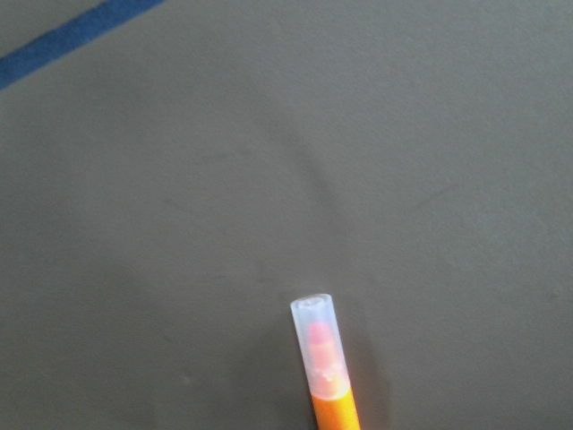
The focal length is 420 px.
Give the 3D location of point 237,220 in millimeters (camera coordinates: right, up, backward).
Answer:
(-19, -1, -160)

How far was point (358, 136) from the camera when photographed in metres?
0.157

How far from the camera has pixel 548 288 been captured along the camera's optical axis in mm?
162

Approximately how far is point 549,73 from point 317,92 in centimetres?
8.7

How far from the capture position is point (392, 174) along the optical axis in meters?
0.159

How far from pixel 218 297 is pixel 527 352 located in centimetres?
12.5

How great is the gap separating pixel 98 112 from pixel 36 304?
0.079 metres

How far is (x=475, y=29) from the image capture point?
0.503 ft

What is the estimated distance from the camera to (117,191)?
15.9 cm

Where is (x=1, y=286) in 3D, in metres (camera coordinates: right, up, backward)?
(-0.112, -0.027, -0.163)

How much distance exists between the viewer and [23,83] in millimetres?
156

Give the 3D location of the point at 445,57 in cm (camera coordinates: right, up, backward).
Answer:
(5.9, 5.9, -15.4)

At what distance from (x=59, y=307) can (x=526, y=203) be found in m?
0.186

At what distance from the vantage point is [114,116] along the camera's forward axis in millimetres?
157

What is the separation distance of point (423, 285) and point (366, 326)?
2.8 cm

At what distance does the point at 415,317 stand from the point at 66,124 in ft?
0.503

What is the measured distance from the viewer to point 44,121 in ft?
0.515

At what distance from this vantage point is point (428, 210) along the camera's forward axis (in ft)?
0.524
